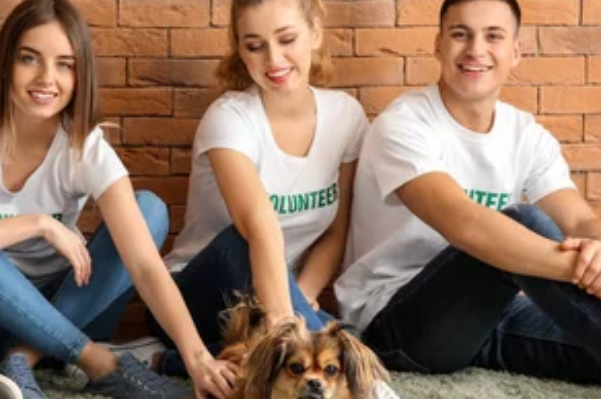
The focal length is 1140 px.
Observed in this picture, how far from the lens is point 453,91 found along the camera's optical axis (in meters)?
3.01

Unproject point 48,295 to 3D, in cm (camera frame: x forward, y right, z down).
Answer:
(291, -65, 25)

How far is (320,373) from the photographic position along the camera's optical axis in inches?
83.1

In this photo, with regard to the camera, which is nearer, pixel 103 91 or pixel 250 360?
pixel 250 360

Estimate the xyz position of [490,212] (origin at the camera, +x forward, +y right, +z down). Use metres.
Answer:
(2.65, 0.43, 0.03)

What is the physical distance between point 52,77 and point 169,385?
789mm

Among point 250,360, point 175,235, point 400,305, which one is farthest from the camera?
point 175,235

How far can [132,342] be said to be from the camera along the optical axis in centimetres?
311

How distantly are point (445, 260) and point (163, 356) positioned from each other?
2.48 ft

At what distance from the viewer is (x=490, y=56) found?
9.68 ft

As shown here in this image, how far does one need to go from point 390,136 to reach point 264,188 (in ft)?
1.12

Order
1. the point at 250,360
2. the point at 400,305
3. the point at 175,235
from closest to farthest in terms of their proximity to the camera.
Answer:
the point at 250,360
the point at 400,305
the point at 175,235

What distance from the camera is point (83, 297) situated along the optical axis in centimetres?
280

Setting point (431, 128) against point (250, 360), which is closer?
point (250, 360)

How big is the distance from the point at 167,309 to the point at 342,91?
41.4 inches

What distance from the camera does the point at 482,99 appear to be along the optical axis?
3.01m

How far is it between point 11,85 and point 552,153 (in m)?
1.44

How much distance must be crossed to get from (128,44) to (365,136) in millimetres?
783

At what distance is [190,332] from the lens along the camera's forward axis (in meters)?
2.52

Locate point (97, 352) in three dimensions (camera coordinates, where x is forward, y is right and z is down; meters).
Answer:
(2.71, -0.48, 0.37)

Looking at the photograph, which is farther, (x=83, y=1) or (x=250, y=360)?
(x=83, y=1)

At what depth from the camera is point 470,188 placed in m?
3.03

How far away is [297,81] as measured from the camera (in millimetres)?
2935
